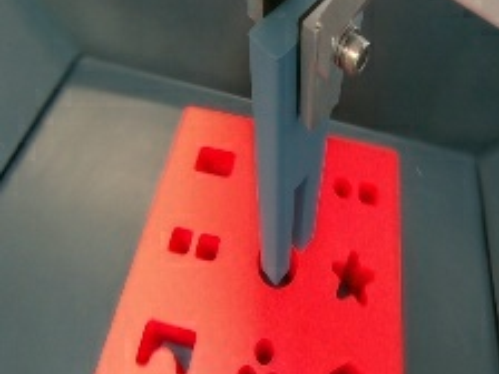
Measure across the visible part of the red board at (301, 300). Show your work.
Actual span ≈ 22.7 cm
Edge pixels: (134, 264), (402, 322)
Span in pixels = √((402 - 134)² + (322 - 264)²) = 274 px
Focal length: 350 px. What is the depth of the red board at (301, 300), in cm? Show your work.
Depth = focal length × actual span / span in pixels = 350 × 22.7 / 274 = 29.0 cm
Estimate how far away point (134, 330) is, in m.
0.271
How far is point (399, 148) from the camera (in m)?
0.430
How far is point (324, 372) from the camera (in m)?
0.264
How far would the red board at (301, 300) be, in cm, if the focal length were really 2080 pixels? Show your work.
Depth = focal length × actual span / span in pixels = 2080 × 22.7 / 274 = 172.3 cm
